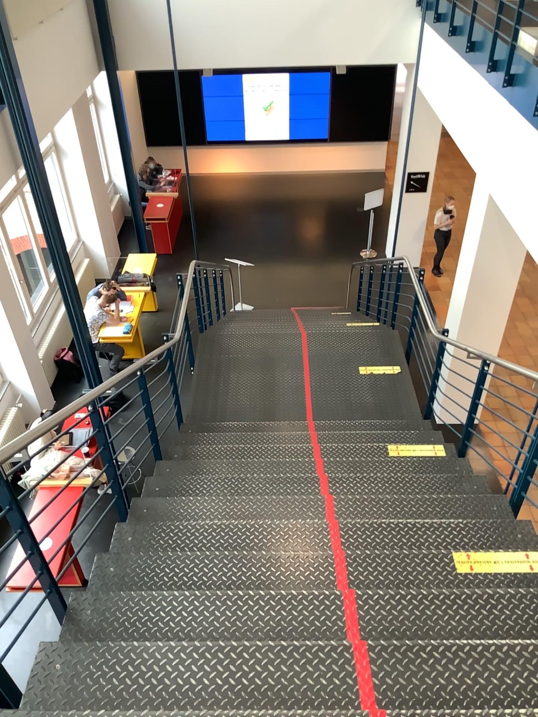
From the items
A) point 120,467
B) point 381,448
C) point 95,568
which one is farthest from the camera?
point 381,448

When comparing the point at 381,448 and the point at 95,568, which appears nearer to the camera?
the point at 95,568

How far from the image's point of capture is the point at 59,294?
2797 millimetres

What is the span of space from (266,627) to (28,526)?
0.95m

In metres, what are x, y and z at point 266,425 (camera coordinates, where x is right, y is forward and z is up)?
(-0.01, 4.82, -0.61)

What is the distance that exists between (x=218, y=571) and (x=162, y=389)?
2.00m

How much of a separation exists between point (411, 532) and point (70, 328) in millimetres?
1962

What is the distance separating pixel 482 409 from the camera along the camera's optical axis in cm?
397

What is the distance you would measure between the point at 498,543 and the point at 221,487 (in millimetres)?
1569

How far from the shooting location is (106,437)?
316 cm

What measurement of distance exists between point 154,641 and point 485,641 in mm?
1184

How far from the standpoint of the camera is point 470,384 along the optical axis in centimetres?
405

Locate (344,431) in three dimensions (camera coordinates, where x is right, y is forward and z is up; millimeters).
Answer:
(597, 4613, -626)

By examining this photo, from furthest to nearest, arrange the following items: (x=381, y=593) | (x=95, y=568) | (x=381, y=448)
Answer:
(x=381, y=448)
(x=95, y=568)
(x=381, y=593)

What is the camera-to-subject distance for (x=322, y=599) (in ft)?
7.85

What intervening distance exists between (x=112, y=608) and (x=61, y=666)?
1.10 ft

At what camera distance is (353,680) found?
196 centimetres

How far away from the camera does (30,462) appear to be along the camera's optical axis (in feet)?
6.79

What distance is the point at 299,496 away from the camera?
11.3 feet

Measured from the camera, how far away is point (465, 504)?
11.0 feet

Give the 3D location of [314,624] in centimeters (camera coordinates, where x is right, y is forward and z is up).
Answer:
(17, 222, -103)

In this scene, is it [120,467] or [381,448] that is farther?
[381,448]
